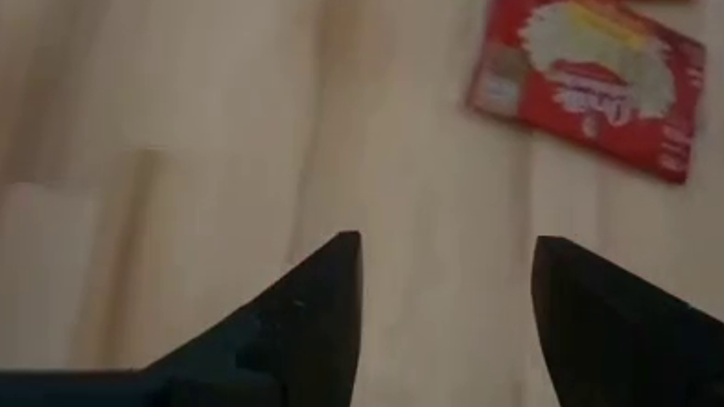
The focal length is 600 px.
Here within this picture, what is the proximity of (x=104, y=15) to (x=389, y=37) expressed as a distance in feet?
0.498

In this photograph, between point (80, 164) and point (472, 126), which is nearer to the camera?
point (80, 164)

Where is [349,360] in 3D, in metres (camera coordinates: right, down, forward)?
(-0.002, 0.024, 0.093)

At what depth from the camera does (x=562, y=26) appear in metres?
0.362

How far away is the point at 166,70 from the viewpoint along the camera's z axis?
30.6cm

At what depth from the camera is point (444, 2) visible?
35.7 centimetres

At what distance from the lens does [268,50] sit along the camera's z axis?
12.70 inches

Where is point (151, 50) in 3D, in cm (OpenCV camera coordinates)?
(-10.7, -7.8, 30.6)

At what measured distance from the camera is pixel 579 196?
359 mm

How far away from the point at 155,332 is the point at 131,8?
0.533 feet

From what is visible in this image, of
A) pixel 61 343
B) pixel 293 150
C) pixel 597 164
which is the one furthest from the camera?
pixel 597 164

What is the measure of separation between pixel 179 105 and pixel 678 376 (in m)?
0.282

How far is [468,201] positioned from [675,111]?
0.161 m

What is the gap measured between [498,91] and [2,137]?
256mm

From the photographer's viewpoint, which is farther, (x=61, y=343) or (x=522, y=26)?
(x=522, y=26)

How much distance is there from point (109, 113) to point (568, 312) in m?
0.265

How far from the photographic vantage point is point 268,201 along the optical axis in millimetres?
309

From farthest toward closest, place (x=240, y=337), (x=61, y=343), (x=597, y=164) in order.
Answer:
(x=597, y=164) > (x=61, y=343) > (x=240, y=337)

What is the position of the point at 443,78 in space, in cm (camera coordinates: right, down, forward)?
(4.8, -7.5, 34.8)

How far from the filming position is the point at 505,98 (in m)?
0.346

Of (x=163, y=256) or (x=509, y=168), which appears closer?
(x=163, y=256)

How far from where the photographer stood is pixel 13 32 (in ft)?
0.952

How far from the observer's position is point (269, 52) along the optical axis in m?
0.323
